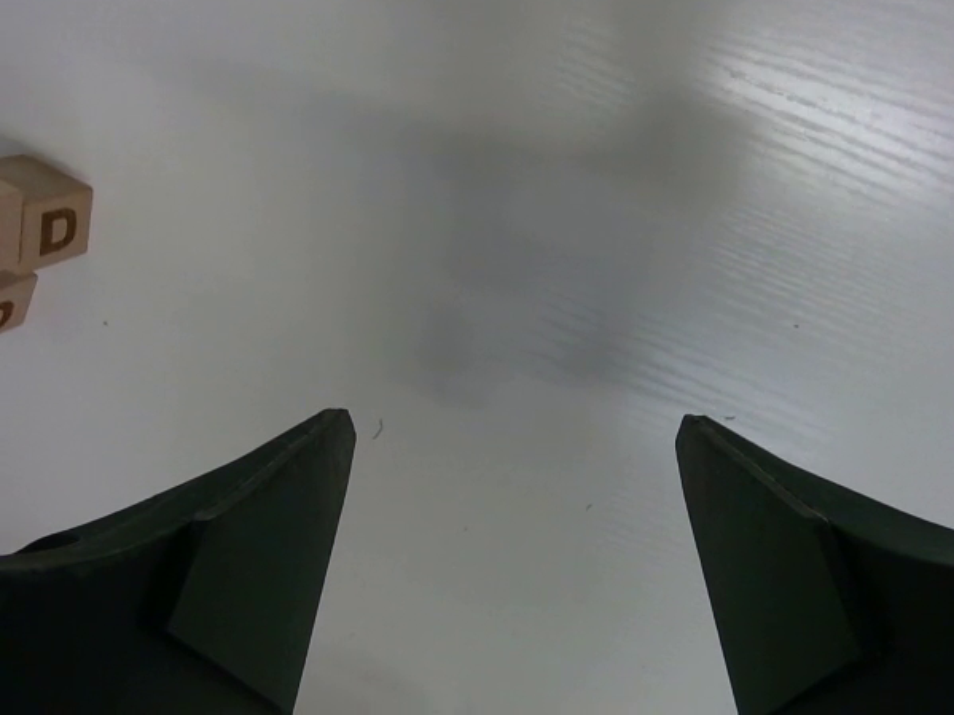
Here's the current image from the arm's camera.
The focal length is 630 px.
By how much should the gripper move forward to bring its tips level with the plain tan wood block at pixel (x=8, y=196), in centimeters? It's 9.2 centimeters.
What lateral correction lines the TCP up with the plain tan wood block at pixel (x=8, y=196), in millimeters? 167 millimeters to the left, roughly.
